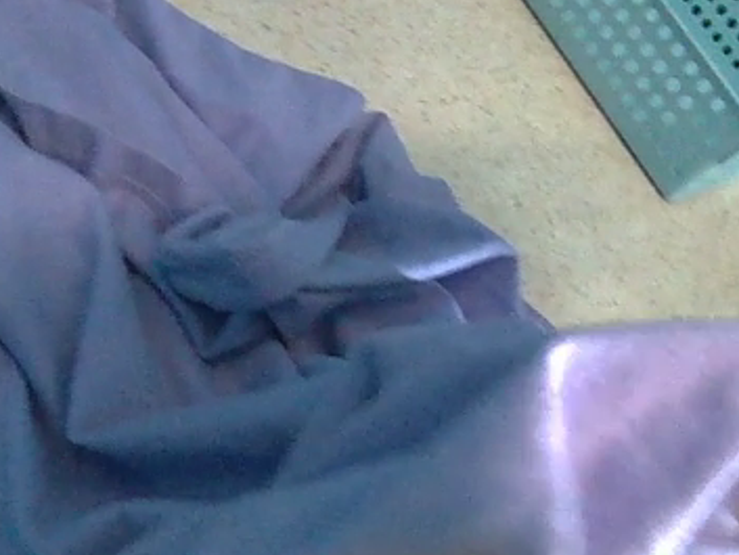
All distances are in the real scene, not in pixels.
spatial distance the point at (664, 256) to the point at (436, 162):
0.176 m
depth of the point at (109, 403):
0.249 m
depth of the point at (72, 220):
0.273 m
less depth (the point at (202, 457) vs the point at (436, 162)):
the point at (202, 457)
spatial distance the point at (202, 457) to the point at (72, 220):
0.096 m
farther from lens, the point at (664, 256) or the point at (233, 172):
the point at (664, 256)
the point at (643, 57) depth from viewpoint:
0.549 m
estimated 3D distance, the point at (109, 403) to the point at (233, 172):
0.139 m
